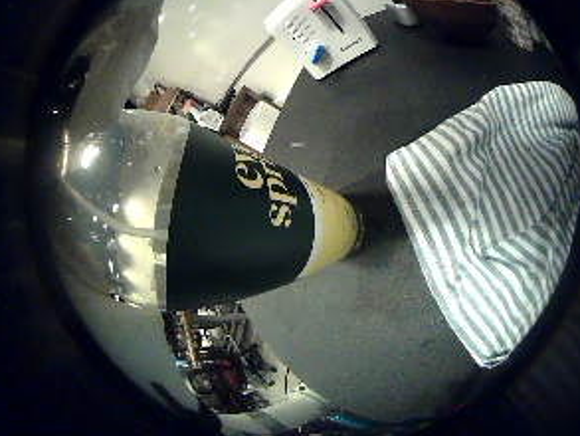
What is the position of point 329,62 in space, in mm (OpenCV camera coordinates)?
(71, -309, 185)

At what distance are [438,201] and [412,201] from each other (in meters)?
0.022

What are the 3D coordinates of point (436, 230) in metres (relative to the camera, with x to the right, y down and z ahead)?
(0.111, 0.018, 0.083)

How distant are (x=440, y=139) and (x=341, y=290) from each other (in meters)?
0.187

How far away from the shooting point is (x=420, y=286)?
10.2 centimetres

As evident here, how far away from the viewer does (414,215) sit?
97 millimetres

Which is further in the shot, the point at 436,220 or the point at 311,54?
the point at 311,54

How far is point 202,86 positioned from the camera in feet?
2.908

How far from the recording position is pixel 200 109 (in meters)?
0.692

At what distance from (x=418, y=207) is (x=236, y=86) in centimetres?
133.3

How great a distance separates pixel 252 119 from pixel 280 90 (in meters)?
0.346

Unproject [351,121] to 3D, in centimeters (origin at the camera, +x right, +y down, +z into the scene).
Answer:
(8.9, -13.9, 17.5)

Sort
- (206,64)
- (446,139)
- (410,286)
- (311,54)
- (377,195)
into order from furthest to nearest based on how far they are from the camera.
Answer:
(206,64) → (311,54) → (377,195) → (410,286) → (446,139)

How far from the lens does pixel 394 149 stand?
0.418 ft

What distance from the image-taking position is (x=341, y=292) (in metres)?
0.165

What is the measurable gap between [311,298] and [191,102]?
43.49 inches

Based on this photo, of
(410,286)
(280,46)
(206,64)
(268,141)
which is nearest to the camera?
(410,286)

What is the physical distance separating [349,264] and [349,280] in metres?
0.018

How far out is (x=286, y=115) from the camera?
12.85 inches

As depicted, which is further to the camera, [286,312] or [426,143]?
[286,312]

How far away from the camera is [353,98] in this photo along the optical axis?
6.83 inches

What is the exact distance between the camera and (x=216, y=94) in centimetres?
98.4
